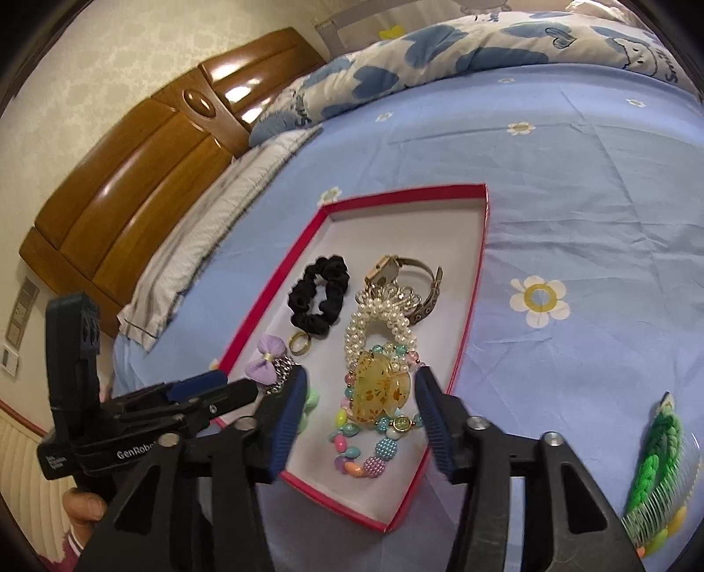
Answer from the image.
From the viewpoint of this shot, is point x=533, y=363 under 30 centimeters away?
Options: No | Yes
Yes
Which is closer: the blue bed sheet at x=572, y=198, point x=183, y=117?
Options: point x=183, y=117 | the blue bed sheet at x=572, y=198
the blue bed sheet at x=572, y=198
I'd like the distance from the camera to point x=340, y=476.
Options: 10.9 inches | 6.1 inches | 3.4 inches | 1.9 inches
6.1 inches
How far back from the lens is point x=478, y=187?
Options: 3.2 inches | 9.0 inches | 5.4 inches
9.0 inches
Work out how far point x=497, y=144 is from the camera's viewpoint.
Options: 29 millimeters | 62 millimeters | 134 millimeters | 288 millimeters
288 millimeters
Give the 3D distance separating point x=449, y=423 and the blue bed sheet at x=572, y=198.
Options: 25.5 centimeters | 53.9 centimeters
25.5 centimeters
